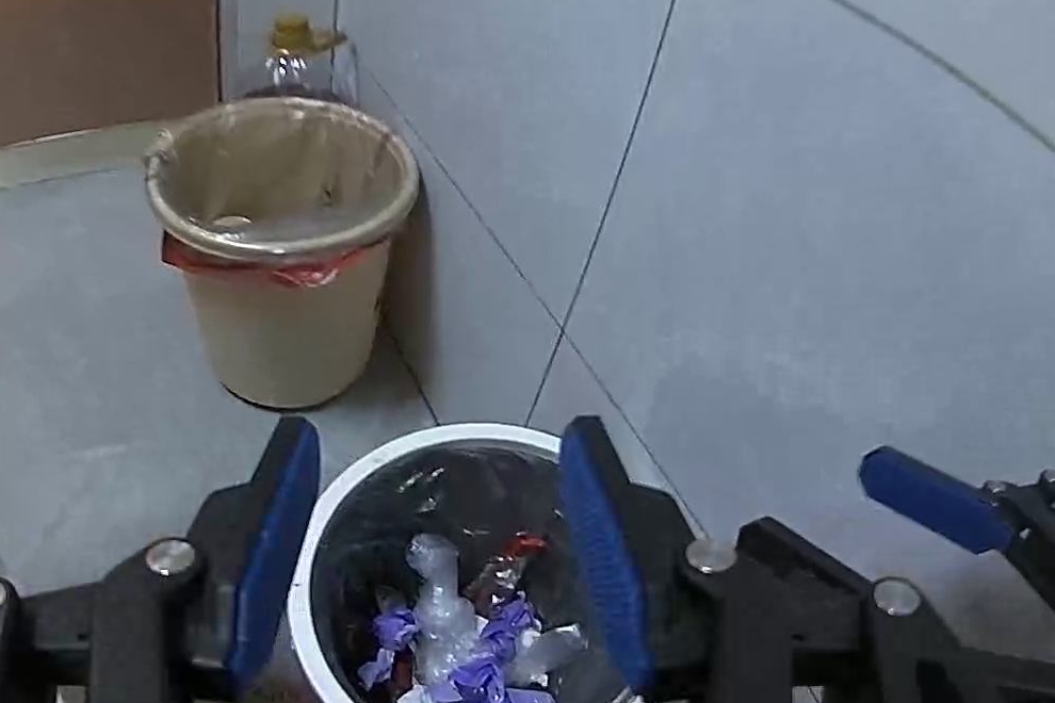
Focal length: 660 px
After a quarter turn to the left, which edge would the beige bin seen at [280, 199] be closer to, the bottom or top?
bottom
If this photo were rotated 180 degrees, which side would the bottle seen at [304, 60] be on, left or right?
right
